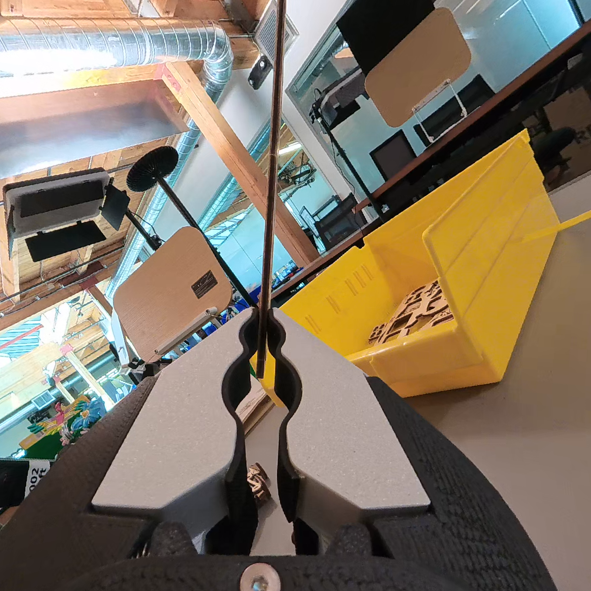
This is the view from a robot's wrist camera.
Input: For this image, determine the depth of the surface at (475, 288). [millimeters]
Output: about 220 mm
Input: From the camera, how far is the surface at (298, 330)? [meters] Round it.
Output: about 0.12 m
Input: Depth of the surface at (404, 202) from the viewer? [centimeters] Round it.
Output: about 181 cm
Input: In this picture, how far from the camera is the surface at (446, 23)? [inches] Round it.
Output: about 58 in
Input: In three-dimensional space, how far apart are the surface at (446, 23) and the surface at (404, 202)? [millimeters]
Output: about 631 mm
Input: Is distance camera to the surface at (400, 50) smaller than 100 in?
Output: yes
